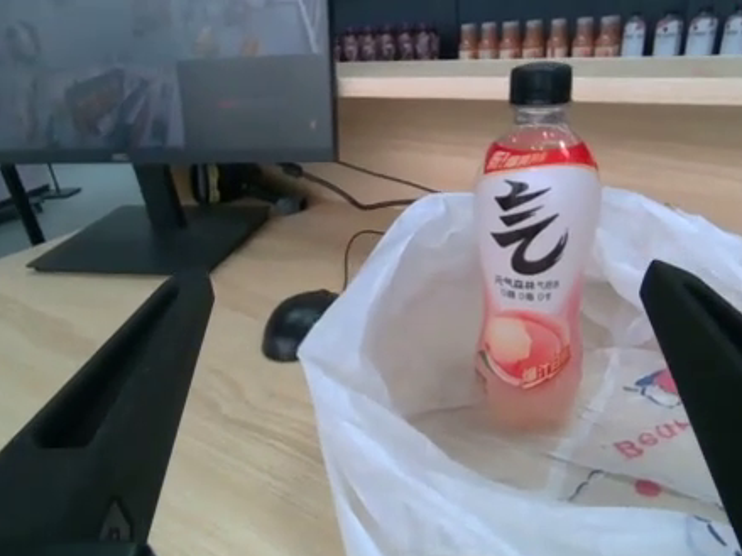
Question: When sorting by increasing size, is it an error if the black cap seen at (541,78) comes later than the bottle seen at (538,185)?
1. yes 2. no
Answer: 1.

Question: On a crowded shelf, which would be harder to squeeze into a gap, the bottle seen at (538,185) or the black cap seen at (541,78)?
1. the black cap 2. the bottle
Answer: 2.

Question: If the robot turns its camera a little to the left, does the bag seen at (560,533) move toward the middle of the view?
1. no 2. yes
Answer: 1.

